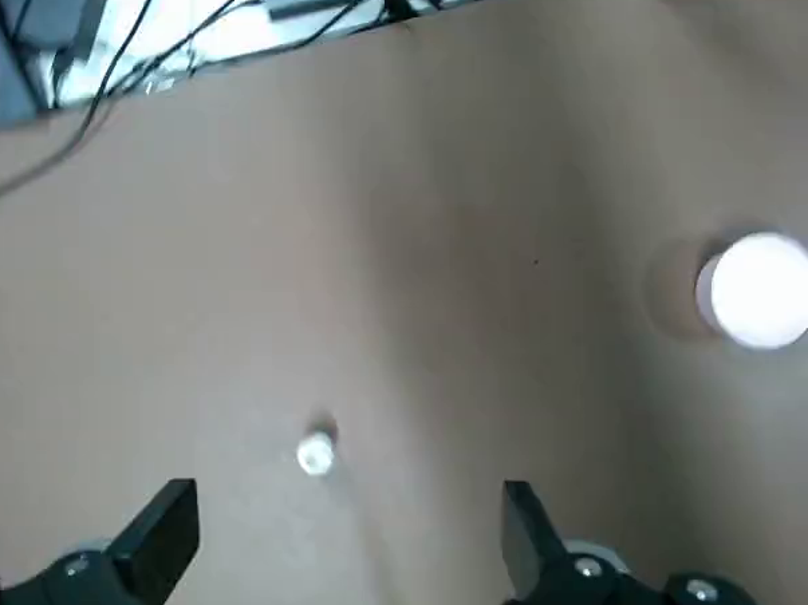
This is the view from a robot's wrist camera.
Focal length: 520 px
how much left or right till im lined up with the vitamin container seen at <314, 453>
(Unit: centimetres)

6.4 to the left

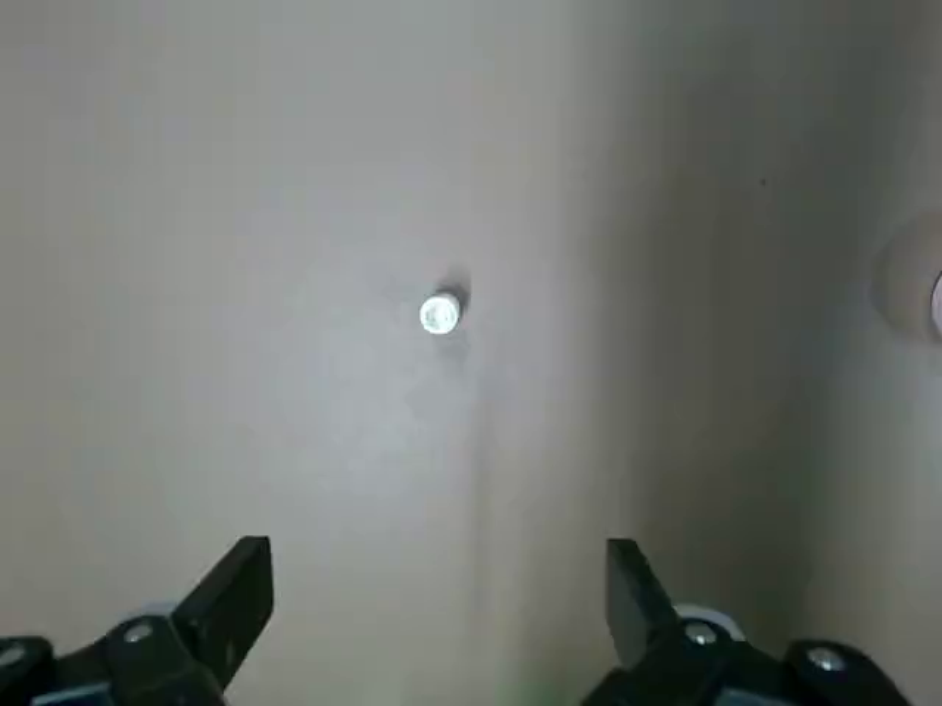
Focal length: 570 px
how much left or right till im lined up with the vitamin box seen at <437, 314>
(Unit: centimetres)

3.0 to the left

